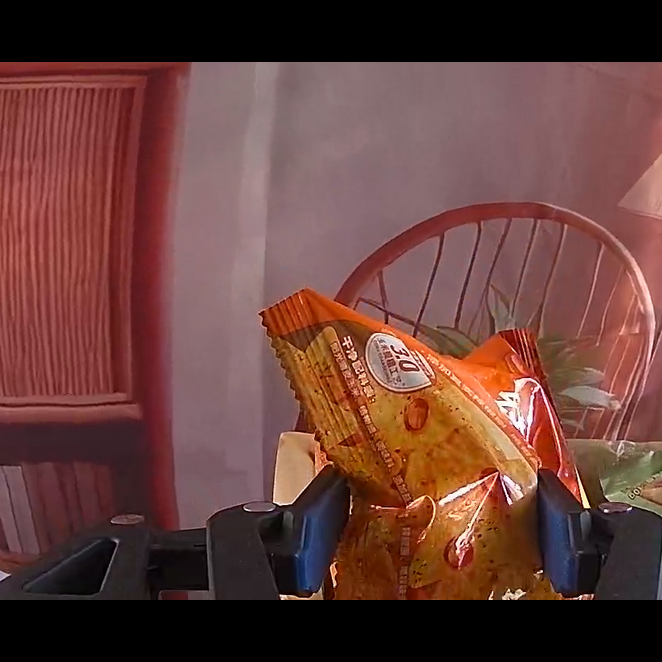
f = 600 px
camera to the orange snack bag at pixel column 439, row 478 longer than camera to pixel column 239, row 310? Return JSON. {"answer": false}
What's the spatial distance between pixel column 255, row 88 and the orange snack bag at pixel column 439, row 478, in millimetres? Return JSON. {"answer_mm": 378}
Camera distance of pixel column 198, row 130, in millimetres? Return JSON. {"answer_mm": 428}
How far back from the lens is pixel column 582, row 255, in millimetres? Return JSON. {"answer_mm": 558}
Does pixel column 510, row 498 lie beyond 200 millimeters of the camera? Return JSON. {"answer": false}
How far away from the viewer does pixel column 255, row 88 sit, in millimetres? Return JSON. {"answer_mm": 429}
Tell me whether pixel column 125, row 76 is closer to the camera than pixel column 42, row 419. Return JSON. {"answer": true}
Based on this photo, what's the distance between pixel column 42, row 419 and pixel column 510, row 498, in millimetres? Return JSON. {"answer_mm": 454}
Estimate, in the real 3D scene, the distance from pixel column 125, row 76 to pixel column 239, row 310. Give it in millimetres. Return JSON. {"answer_mm": 210}
